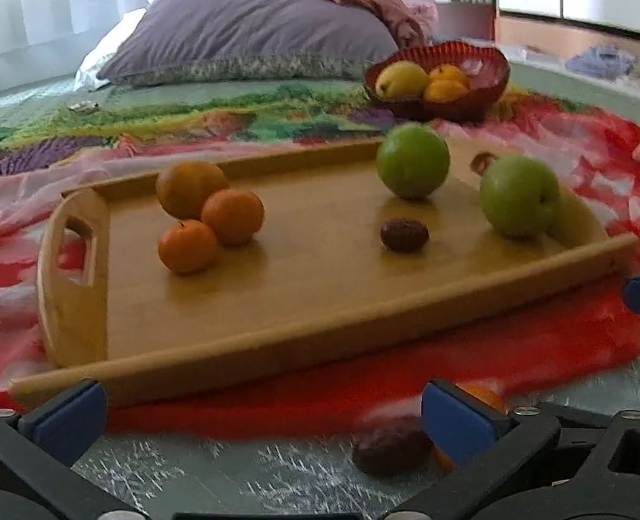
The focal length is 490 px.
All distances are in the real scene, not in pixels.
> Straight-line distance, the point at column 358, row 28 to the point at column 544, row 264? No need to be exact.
85 centimeters
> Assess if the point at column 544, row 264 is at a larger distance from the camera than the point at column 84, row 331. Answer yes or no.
yes
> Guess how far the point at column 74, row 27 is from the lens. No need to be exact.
137 centimeters
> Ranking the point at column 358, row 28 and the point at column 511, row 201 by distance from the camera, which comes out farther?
the point at column 358, row 28
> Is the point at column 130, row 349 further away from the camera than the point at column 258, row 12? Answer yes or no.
no
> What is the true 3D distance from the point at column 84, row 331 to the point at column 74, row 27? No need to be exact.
158 centimeters
